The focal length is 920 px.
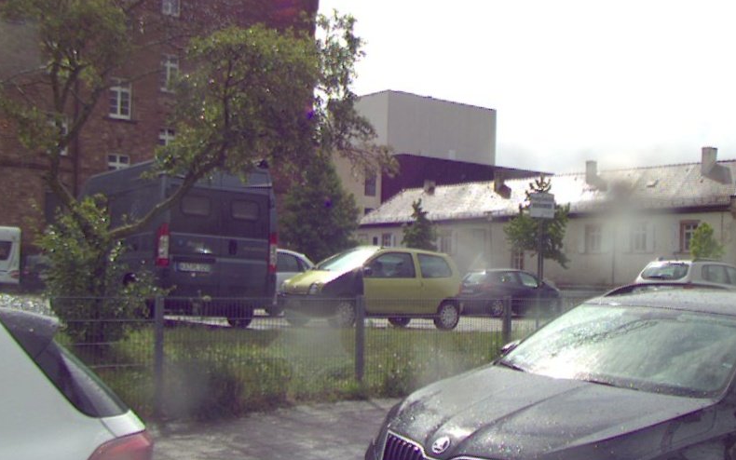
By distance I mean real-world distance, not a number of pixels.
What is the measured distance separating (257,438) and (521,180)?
66.3m

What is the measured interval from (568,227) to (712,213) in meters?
10.9

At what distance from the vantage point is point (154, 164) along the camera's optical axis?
33.0 ft

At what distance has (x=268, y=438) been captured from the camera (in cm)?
758

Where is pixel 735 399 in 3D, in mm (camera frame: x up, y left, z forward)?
(-795, -1784, 4505)

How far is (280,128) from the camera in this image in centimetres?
876

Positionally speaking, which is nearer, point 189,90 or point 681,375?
point 681,375

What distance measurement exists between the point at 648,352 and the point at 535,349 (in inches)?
40.4

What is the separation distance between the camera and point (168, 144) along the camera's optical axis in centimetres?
1037

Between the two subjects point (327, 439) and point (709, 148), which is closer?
point (327, 439)

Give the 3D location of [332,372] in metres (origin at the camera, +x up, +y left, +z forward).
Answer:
(-1.67, 0.44, 11.13)

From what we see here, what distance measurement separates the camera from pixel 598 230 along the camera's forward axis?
6308 cm

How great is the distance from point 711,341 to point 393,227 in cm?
7268

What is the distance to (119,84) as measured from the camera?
10672 millimetres

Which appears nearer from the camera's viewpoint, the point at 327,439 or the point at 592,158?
the point at 327,439

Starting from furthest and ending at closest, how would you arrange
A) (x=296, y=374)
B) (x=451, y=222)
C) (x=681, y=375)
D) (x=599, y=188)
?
(x=451, y=222) > (x=599, y=188) > (x=296, y=374) > (x=681, y=375)

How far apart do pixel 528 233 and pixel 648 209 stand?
25.2ft

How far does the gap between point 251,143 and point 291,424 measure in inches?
113

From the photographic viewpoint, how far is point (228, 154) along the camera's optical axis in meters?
10.7

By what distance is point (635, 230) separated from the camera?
199 ft

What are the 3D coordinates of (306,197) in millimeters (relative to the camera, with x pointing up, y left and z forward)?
(1469, 3053, 45751)

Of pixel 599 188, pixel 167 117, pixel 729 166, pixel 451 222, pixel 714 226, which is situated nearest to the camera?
pixel 167 117

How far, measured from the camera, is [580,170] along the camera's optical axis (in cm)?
6830
